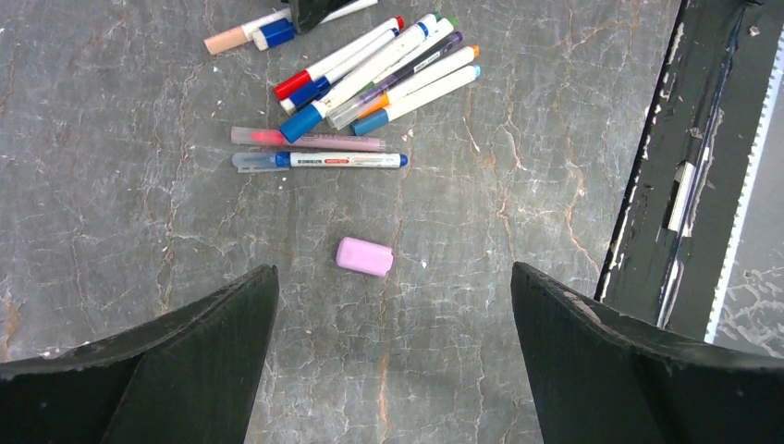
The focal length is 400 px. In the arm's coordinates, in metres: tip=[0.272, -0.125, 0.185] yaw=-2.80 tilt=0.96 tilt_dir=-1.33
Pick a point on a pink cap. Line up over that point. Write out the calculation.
Pink cap: at (363, 256)
Going straight down, the gripper lands at: (365, 262)
Gap right in the image ~ -0.001 m
Gap up in the image ~ 0.004 m
Image right, in the arm's axes = (cos(yaw), sin(yaw)) = (cos(-2.80), sin(-2.80)) = (-0.942, -0.335)
Image up, in the arm's axes = (-sin(yaw), cos(yaw)) = (0.335, -0.942)
Move = gap right * image right + gap up * image up = -0.001 * (-0.942, -0.335) + 0.004 * (0.335, -0.942) = (0.002, -0.003) m
Target = tip + move = (0.272, -0.125) + (0.002, -0.003) = (0.274, -0.128) m
Length of the move = sqrt(0.002**2 + (-0.003)**2) = 0.004 m
Lined up before moving (within 0.02 m)? 0.004 < 0.02, so yes
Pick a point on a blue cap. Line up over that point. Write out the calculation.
Blue cap: at (376, 119)
Going straight down, the gripper lands at: (365, 262)
Gap right in the image ~ 0.010 m
Gap up in the image ~ 0.114 m
Image right, in the arm's axes = (cos(yaw), sin(yaw)) = (cos(-2.80), sin(-2.80)) = (-0.942, -0.335)
Image up, in the arm's axes = (-sin(yaw), cos(yaw)) = (0.335, -0.942)
Move = gap right * image right + gap up * image up = 0.010 * (-0.942, -0.335) + 0.114 * (0.335, -0.942) = (0.029, -0.111) m
Target = tip + move = (0.272, -0.125) + (0.029, -0.111) = (0.301, -0.236) m
Length of the move = sqrt(0.029**2 + (-0.111)**2) = 0.115 m
Lined up before moving (within 0.02 m)? 0.115 >= 0.02, so no
